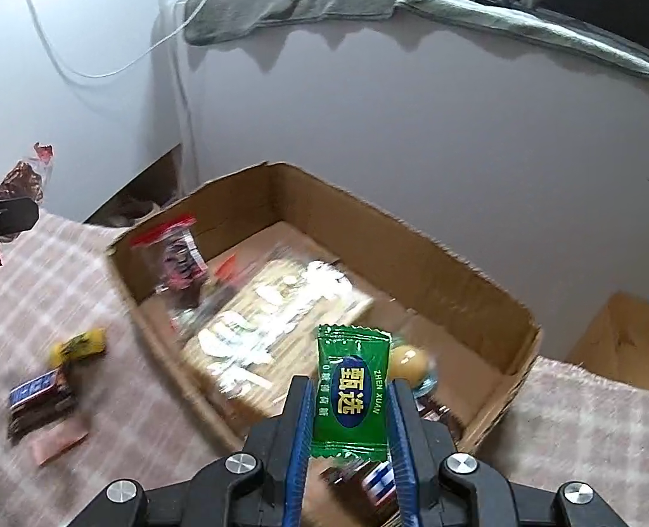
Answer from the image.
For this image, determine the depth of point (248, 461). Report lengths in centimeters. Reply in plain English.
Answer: The estimated depth of point (248, 461) from the camera is 7.4 cm.
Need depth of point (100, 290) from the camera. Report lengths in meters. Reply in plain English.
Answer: Looking through the camera, point (100, 290) is about 0.306 m away.
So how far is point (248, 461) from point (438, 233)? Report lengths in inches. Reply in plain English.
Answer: The real-world distance between point (248, 461) and point (438, 233) is approximately 26.8 in.
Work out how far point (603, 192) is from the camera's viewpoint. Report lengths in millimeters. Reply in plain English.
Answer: Seen from the camera, point (603, 192) lies at a depth of 523 mm.
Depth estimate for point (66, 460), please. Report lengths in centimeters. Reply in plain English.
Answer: In this image, the depth of point (66, 460) is roughly 19.5 cm.
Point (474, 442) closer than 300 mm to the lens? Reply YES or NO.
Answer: YES
